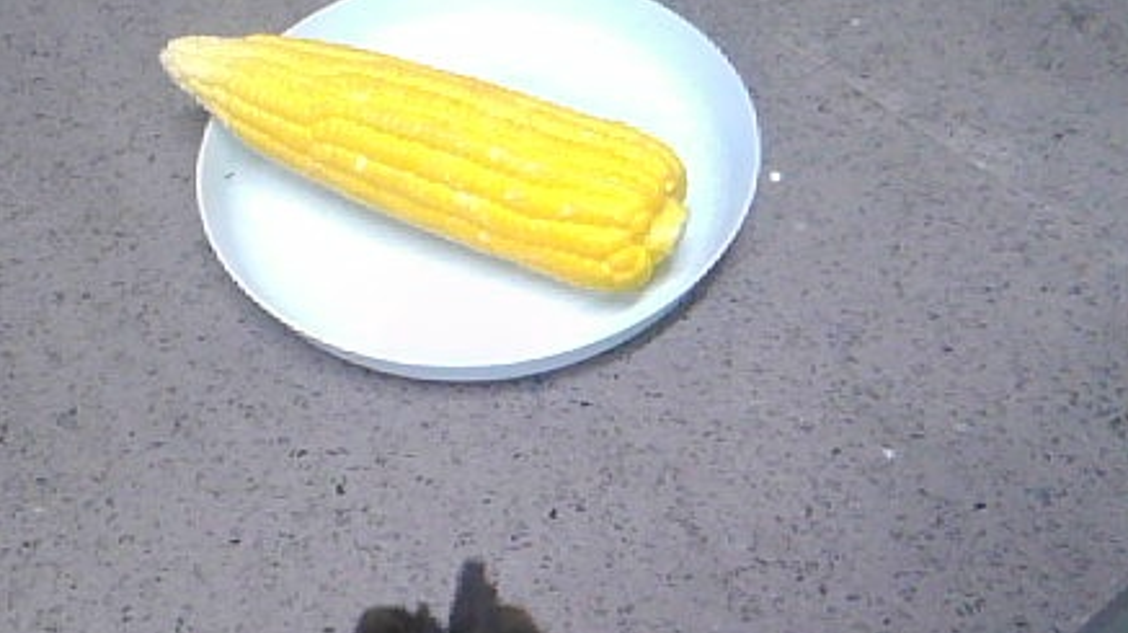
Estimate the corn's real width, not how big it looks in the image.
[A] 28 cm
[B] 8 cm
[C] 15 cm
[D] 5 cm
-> [D]
